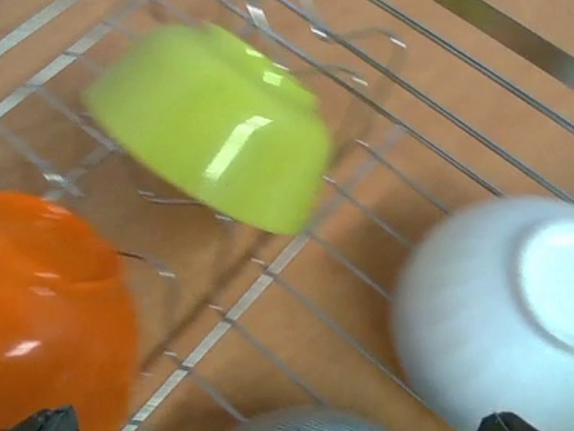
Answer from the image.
Based on the photo, is the lime green bowl at column 194, row 103 narrow enough to grip with fingers that open to 47 mm?
no
Against the white bowl at column 527, row 305, is the lime green bowl at column 194, row 103 positioned right or left in this shot?
left
The lime green bowl at column 194, row 103 won't move. To reach it, does the white bowl at column 527, row 305 go up or down in the image?
up
